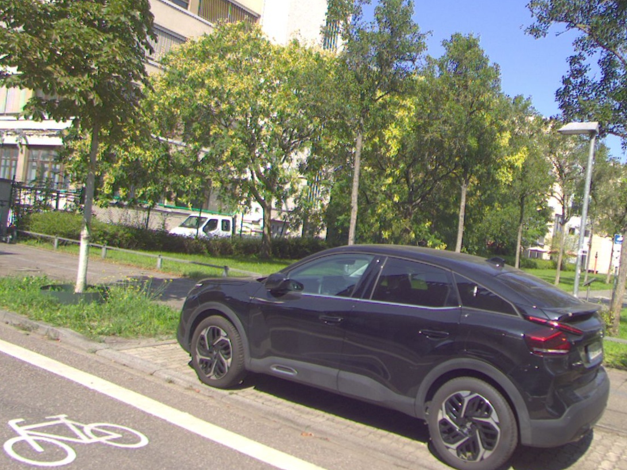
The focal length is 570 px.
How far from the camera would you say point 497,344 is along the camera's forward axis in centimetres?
394

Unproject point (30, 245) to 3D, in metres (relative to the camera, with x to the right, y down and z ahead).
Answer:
(-8.23, 0.30, 18.38)

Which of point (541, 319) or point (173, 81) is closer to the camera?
point (541, 319)

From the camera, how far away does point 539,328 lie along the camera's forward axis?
3.87 meters

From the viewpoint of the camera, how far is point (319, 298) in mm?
4991

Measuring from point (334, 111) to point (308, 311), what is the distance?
1060 centimetres

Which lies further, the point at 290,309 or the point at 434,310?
the point at 290,309

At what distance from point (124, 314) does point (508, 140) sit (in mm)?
18618

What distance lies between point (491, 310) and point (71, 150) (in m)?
19.3

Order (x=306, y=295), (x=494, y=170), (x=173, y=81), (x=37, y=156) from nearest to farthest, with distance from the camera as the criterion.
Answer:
(x=306, y=295), (x=173, y=81), (x=494, y=170), (x=37, y=156)

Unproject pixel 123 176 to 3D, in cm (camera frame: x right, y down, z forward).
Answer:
(-576, -173, 1885)

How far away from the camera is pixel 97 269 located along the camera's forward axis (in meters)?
14.3

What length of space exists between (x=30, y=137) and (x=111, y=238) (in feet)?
69.5

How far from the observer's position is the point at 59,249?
17.7 metres

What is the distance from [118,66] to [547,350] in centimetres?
689

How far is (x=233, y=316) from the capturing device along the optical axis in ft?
18.3

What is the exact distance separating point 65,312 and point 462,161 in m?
13.9

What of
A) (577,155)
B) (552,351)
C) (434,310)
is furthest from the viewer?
(577,155)

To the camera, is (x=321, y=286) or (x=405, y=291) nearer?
(x=405, y=291)

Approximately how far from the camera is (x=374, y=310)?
4.59 metres

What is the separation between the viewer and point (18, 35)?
292 inches

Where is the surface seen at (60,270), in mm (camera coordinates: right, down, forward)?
(-5490, 772, 13603)

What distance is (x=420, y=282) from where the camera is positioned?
464 cm
